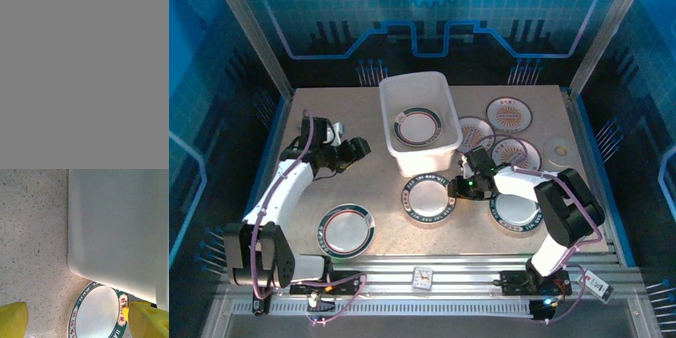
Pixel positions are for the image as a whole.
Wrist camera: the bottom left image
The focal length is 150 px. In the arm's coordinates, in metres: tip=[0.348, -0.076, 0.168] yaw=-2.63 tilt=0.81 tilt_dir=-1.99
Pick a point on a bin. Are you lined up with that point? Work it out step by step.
Bin: at (119, 227)
Spot straight below the gripper: (6, 276)
Gap right in the picture ≈ 0.088 m
Gap up in the picture ≈ 0.063 m
Picture right, in the arm's axes = (cos(yaw), sin(yaw)) = (cos(-2.63), sin(-2.63)) = (-0.872, -0.490)
Picture up, in the arm's axes = (-sin(yaw), cos(yaw)) = (0.490, -0.872)
Move = gap right × picture right + gap up × picture up = 0.088 × (-0.872, -0.490) + 0.063 × (0.490, -0.872) = (-0.046, -0.098) m
Target = tip + move = (0.348, -0.076) + (-0.046, -0.098) = (0.302, -0.174) m
Length of the move = √((-0.046)² + (-0.098)²) = 0.108 m
Lined up (within 0.02 m)? 0.108 ≥ 0.02, so no
